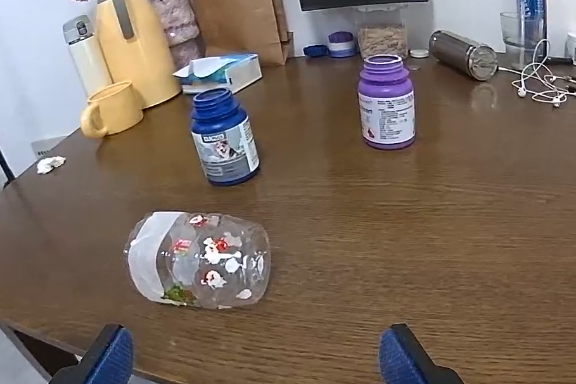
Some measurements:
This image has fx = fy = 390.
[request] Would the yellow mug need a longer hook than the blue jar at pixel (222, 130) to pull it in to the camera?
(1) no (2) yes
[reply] 2
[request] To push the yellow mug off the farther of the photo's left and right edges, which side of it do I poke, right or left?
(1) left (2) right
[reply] 1
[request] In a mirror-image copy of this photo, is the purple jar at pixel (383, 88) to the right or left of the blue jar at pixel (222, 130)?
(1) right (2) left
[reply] 2
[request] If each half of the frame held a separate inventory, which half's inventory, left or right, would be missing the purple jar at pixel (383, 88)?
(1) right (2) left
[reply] 2
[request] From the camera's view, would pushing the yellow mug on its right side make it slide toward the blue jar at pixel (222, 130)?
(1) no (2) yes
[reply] 1
